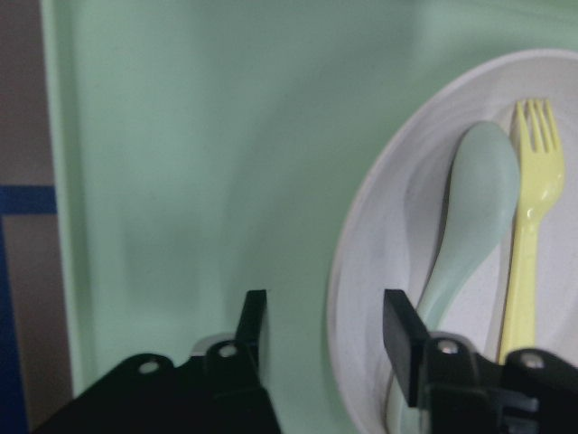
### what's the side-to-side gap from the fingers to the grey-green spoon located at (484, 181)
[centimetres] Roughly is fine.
7 cm to the right

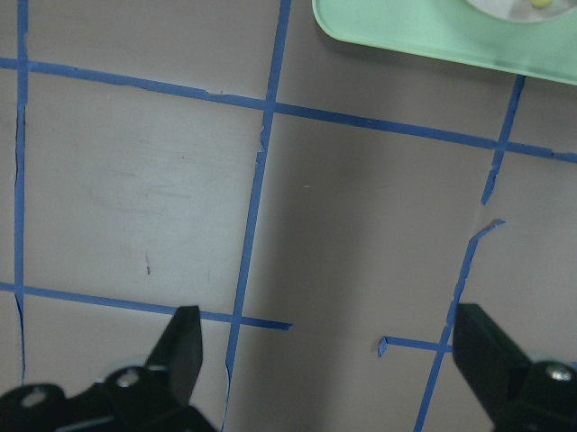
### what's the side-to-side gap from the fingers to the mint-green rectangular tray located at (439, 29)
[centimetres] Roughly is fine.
12 cm to the right

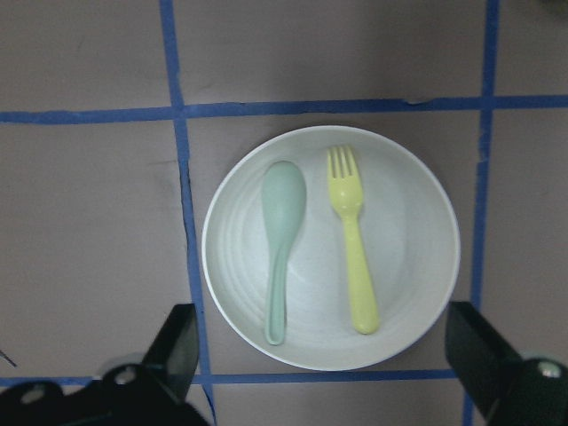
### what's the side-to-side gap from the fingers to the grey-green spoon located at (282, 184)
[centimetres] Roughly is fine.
2 cm to the left

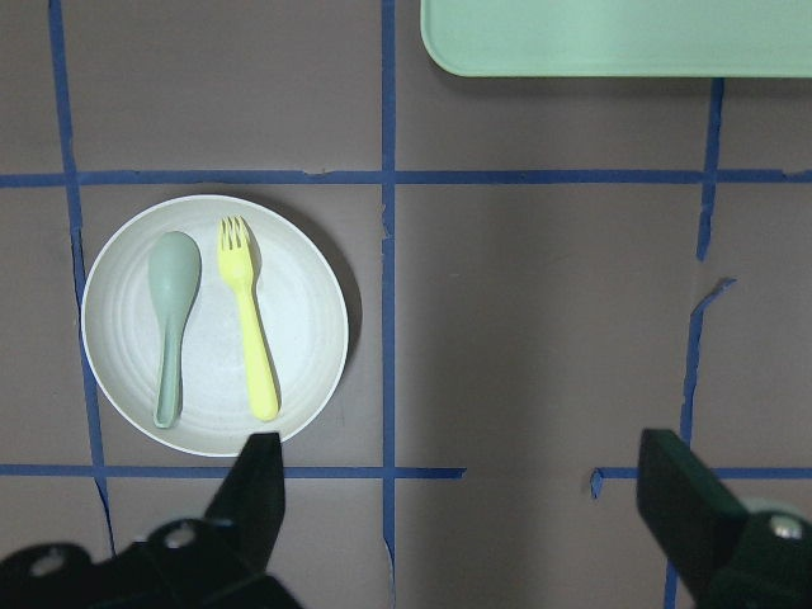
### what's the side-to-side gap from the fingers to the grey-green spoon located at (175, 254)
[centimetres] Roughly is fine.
20 cm to the left

